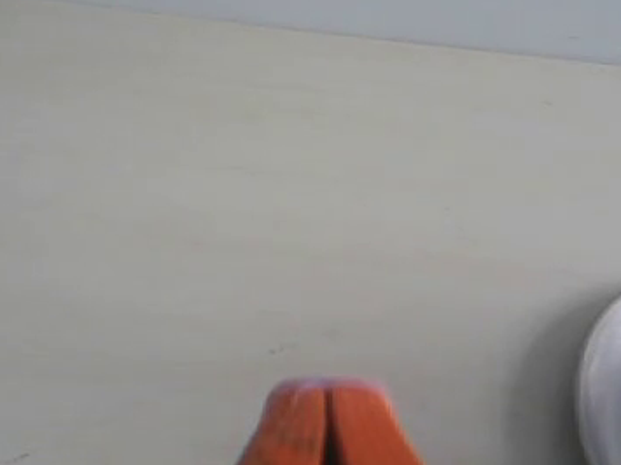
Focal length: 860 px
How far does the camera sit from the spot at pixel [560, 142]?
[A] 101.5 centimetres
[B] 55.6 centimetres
B
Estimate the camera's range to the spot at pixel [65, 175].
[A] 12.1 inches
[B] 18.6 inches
B
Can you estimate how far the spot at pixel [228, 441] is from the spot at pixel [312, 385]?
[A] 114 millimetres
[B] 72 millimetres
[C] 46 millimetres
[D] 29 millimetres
C
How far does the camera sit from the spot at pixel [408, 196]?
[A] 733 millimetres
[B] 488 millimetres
B
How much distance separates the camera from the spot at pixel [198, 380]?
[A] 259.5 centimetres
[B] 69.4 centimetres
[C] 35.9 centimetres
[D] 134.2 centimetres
C
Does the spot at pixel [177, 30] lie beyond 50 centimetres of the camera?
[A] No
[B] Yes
B
